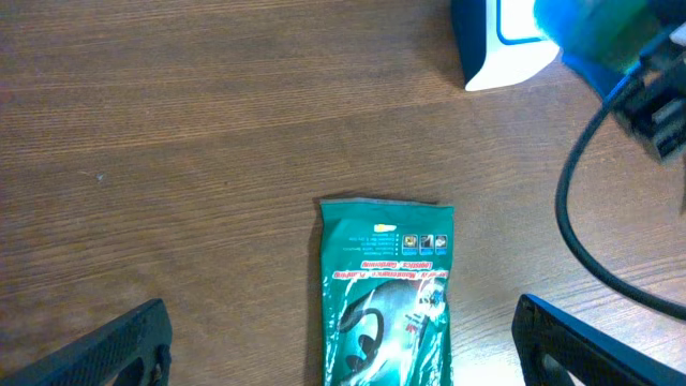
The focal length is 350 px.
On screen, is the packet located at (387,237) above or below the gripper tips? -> Above.
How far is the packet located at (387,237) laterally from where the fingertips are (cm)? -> right 4.2
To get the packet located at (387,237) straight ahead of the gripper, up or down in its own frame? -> down
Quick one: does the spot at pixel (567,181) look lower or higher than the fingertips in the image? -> Higher.
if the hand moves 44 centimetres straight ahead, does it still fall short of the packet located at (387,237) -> No.
